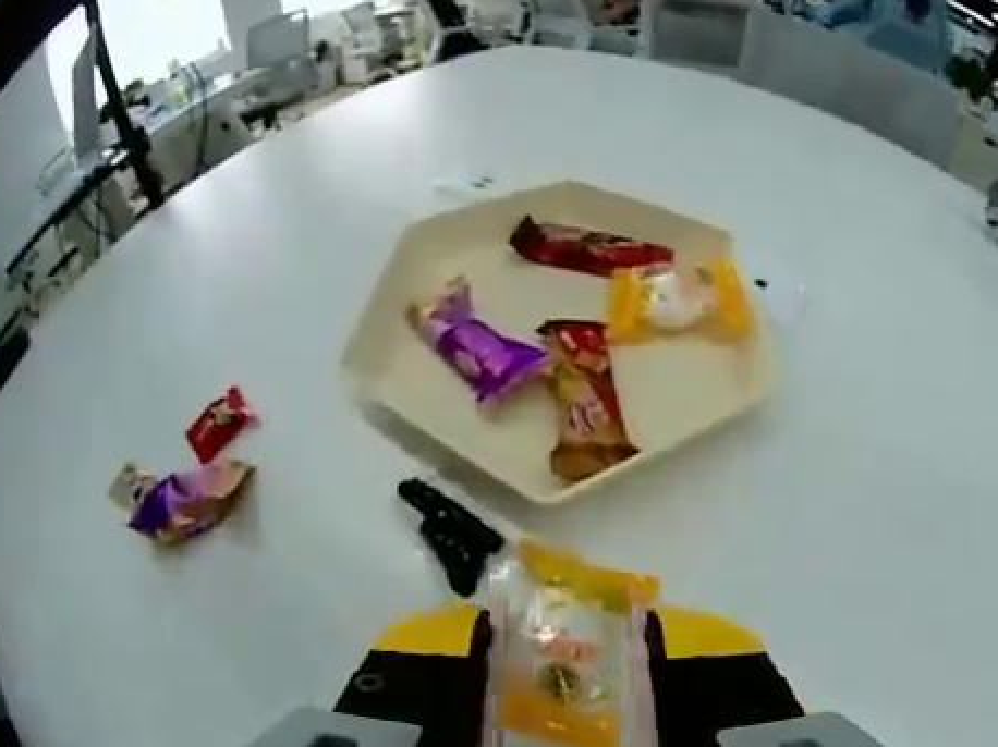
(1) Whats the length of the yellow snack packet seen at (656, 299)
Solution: 7.2 centimetres.
